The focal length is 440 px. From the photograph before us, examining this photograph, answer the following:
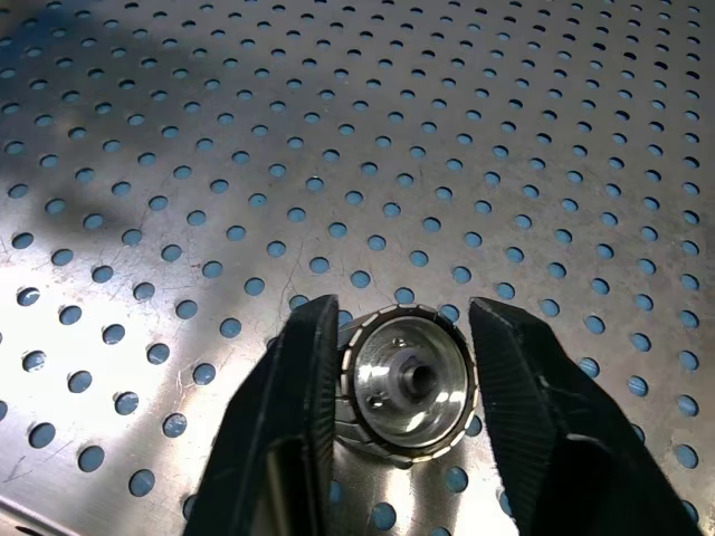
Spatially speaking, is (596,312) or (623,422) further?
(596,312)

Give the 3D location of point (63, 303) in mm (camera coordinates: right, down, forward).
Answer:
(-91, 9, 138)

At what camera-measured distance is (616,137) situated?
0.19 metres

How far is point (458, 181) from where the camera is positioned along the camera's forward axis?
0.17 meters

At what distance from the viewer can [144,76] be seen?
0.608 ft

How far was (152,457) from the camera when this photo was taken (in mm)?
120

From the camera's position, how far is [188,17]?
0.20 meters

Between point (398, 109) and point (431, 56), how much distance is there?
0.141ft

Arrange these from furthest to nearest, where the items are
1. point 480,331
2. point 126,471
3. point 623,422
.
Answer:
1. point 126,471
2. point 480,331
3. point 623,422

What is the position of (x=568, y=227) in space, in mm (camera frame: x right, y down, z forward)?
(82, -17, 164)

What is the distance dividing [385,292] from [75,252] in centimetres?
10.5

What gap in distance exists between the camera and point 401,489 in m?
0.12

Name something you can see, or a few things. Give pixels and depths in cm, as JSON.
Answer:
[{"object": "metal roller", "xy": [408, 385], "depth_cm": 10.5}]

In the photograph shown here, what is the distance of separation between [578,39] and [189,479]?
0.25 m

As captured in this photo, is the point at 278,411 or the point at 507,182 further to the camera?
the point at 507,182

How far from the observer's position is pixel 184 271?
0.14 meters

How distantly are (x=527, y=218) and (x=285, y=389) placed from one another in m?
0.13

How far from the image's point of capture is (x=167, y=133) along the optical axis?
17.4 centimetres
